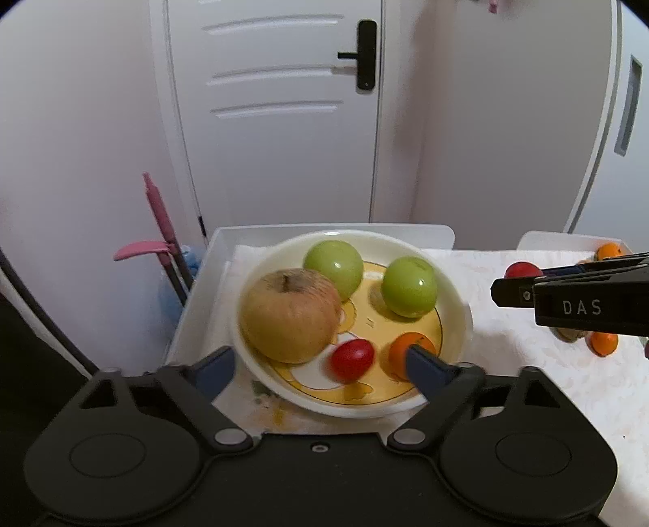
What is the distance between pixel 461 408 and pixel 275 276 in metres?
0.165

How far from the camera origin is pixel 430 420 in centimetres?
6.6

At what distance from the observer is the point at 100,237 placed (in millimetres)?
641

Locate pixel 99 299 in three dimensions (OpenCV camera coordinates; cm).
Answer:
(-57.5, 4.9, 63.8)

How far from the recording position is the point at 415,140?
1043 millimetres

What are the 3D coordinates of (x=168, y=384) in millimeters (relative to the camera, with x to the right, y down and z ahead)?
(-47, 32, 81)

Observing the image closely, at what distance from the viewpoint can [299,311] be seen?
189 mm

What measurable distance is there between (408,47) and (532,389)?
3.713 ft

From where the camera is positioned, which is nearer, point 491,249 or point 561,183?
point 561,183

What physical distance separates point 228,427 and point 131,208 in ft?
3.151

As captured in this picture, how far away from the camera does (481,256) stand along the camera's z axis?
0.332 meters

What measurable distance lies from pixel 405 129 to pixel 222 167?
0.726m

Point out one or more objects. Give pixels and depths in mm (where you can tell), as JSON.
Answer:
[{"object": "small red fruit", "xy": [351, 360], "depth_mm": 202}, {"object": "russet apple", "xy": [290, 314], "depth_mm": 188}, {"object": "cream plate", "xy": [454, 302], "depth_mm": 246}, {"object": "small orange fruit", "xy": [405, 345]}]

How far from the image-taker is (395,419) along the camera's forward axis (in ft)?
0.647

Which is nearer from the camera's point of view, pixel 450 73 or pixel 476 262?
pixel 476 262

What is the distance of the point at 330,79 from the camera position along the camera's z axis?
885 mm

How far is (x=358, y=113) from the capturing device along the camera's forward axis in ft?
3.192

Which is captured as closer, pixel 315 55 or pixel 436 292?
pixel 436 292
